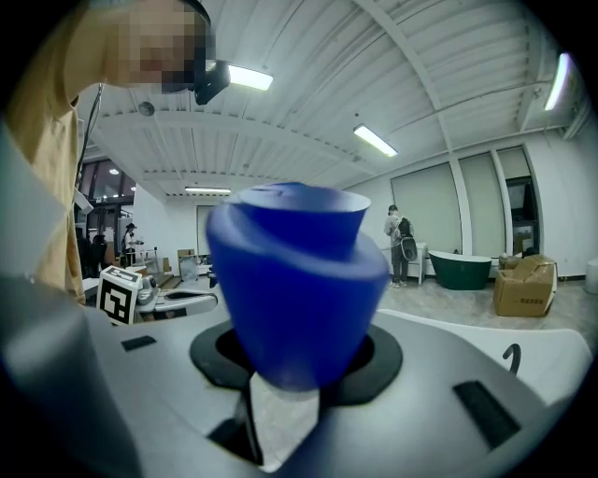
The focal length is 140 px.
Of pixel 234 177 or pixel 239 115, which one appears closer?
pixel 239 115

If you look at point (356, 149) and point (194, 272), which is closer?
point (356, 149)

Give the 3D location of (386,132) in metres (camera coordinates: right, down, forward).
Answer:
(1.499, -1.747, 1.876)

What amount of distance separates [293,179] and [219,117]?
2742mm

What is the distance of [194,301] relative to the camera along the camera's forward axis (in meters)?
0.200

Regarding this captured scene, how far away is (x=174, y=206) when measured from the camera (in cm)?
399.2

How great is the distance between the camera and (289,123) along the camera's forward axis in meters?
1.779

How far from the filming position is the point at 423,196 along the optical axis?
253.9 centimetres

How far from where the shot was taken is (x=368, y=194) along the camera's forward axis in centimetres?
372.4

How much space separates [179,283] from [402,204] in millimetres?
6546

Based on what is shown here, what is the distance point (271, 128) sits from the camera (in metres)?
1.778

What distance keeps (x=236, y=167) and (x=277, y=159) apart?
99.8 cm

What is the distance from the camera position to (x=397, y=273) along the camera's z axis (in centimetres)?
244.3

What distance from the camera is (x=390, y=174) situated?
10.272 feet

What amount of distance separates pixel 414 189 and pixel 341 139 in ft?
7.009

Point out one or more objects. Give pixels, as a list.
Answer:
- bottle (296, 280)

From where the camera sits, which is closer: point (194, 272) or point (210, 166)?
point (210, 166)

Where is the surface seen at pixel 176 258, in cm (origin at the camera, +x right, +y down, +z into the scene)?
(-429.1, 85.7, 396.5)
